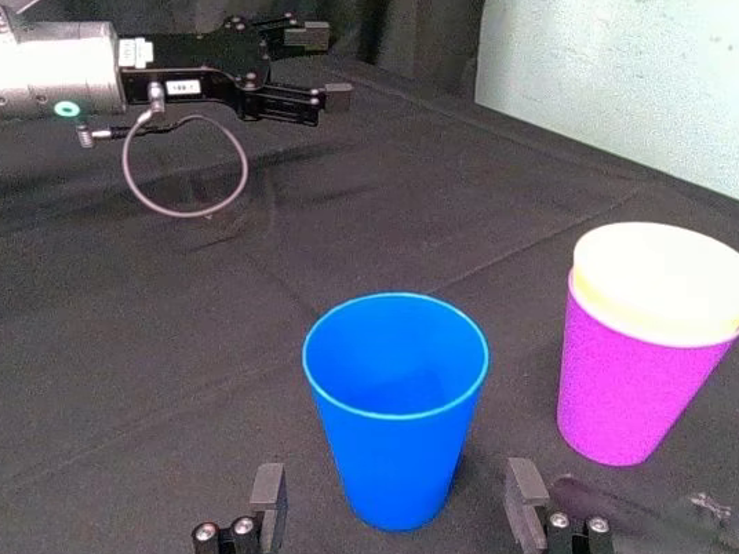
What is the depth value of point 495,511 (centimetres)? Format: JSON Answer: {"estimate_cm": 22.2}
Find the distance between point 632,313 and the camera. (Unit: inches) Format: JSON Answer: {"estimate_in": 7.3}
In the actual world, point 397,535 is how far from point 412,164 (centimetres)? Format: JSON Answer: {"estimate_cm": 36.2}
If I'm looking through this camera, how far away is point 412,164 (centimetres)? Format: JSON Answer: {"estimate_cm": 50.9}
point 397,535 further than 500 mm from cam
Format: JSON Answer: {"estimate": false}
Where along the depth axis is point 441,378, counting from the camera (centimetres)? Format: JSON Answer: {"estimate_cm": 21.7}
